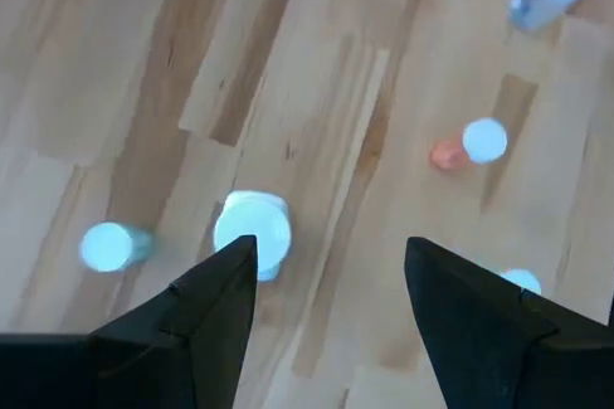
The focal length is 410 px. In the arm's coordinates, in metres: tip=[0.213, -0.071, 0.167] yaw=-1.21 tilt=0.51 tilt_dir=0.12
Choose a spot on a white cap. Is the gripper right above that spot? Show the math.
White cap: pixel (482, 139)
Spot straight below the gripper: (283, 250)
Gap right in the picture ≈ 0.118 m
Gap up in the picture ≈ 0.068 m
Picture right, in the arm's axes = (cos(yaw), sin(yaw)) = (cos(-1.21), sin(-1.21)) = (0.353, -0.936)
Picture up, in the arm's axes = (-sin(yaw), cos(yaw)) = (0.936, 0.353)
Move = gap right · picture right + gap up · picture up = 0.118 · (0.353, -0.936) + 0.068 · (0.936, 0.353) = (0.105, -0.086) m
New position = tip + move = (0.213, -0.071) + (0.105, -0.086) = (0.318, -0.157) m
Distance to move = √(0.105² + (-0.086)²) = 0.136 m
Lined up (within 0.02 m)? 0.136 ≥ 0.02, so no
